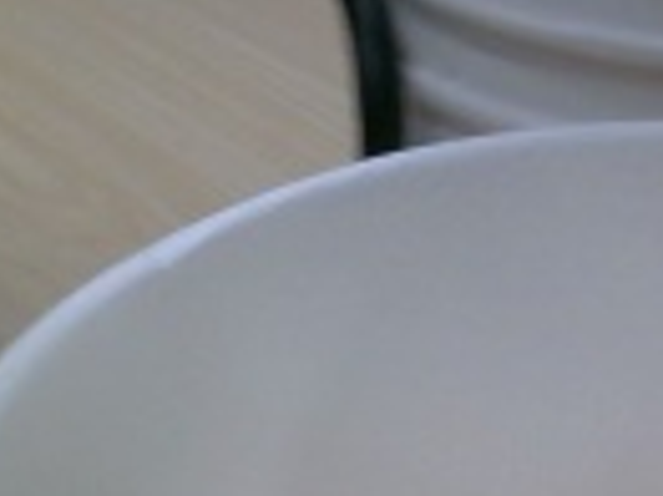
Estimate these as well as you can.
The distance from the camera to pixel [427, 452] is 0.101 meters.
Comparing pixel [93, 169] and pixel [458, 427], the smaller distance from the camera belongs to pixel [458, 427].
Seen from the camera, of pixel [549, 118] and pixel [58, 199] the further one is pixel [58, 199].
